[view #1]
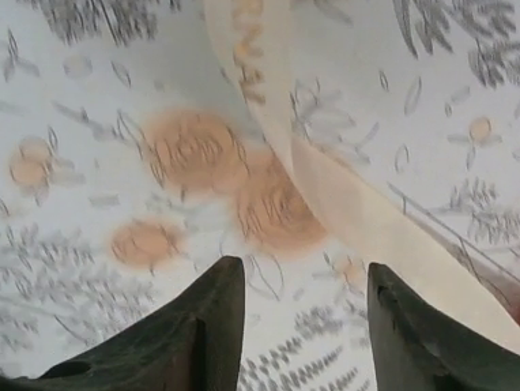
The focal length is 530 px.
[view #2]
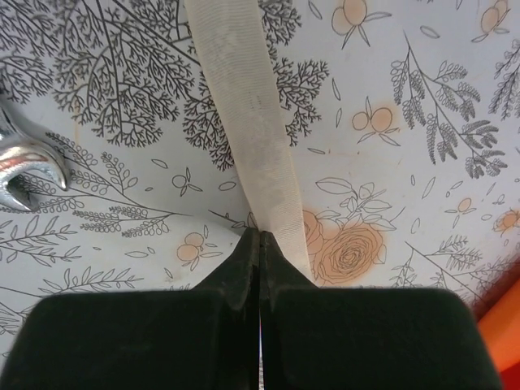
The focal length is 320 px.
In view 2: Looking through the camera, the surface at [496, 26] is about 13.8 centimeters away.
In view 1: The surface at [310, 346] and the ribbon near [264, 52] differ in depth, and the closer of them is the ribbon near [264, 52].
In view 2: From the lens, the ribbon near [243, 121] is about 12.5 centimeters away.
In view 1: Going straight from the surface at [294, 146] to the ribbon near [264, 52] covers 3.5 centimeters.
